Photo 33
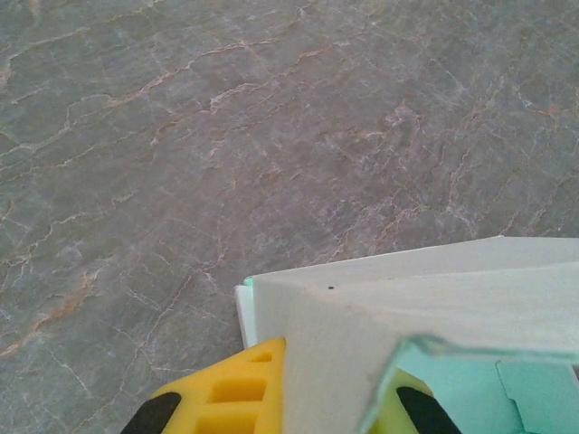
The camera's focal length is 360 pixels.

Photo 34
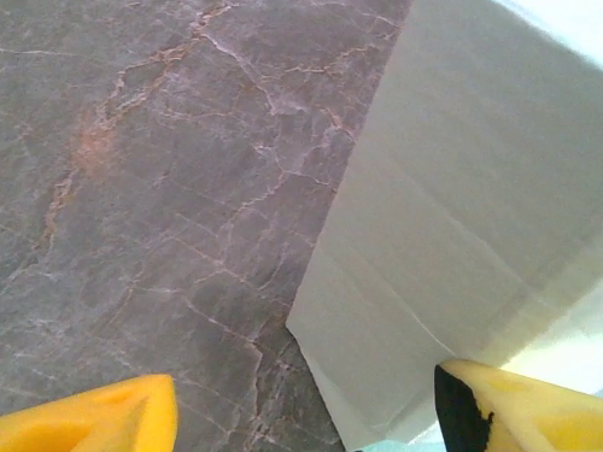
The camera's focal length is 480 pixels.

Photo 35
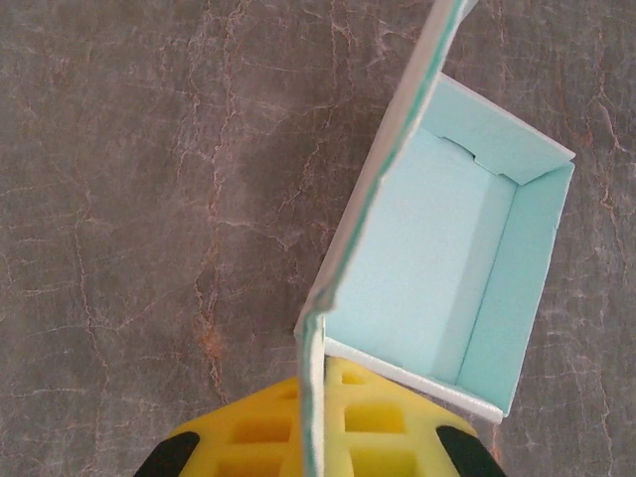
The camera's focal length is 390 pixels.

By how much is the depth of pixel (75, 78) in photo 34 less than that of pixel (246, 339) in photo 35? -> 5.9 cm.
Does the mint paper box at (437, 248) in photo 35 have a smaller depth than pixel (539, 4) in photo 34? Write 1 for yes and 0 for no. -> 0
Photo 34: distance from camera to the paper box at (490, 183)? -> Around 7.0 cm.
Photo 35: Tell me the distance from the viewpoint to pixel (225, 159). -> Around 21.0 cm.
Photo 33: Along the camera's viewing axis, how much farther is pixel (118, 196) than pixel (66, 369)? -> Around 3.9 cm.
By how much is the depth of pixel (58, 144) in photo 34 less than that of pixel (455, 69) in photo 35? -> 12.4 cm.
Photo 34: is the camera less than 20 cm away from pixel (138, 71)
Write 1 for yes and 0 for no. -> 1
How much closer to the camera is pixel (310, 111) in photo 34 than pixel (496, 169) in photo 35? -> 7.1 cm.
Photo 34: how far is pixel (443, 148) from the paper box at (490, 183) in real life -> Around 0.9 cm.
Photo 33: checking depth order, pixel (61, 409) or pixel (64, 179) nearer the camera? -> Pixel (61, 409).
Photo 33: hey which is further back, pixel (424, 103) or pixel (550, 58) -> Pixel (550, 58).
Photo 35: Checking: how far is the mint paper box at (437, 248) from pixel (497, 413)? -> Around 9.1 cm.
